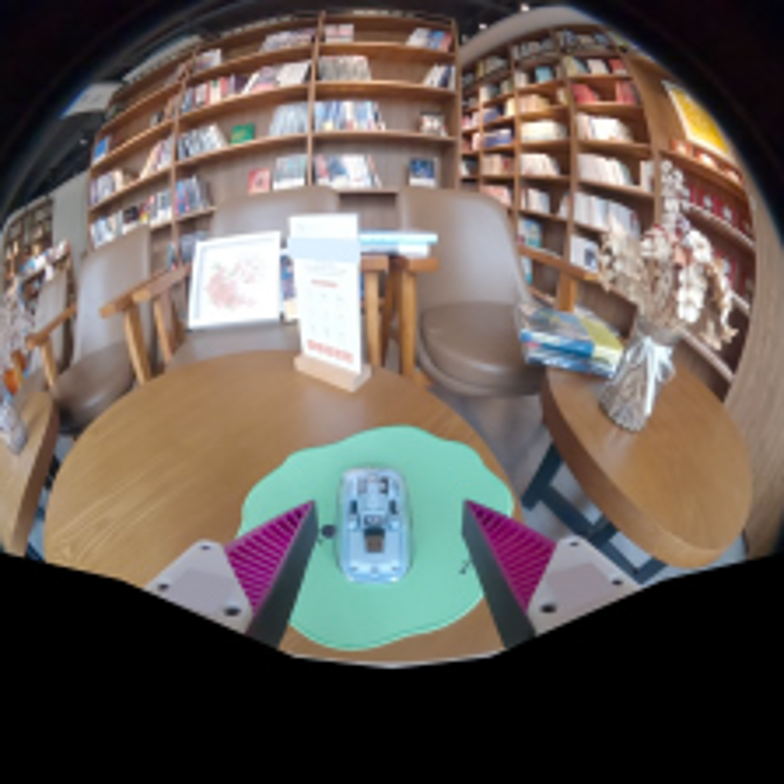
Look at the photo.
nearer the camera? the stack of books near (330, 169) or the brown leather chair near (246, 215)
the brown leather chair
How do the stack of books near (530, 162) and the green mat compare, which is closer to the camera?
the green mat
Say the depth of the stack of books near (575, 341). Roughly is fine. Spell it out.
forty-six centimetres
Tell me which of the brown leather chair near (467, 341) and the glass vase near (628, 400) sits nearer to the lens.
the glass vase
